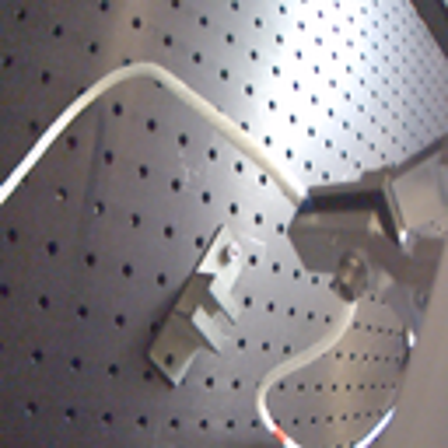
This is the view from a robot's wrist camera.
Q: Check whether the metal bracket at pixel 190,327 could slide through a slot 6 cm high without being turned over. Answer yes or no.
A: Yes.
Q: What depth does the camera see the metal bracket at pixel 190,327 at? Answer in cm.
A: Around 23.3 cm.
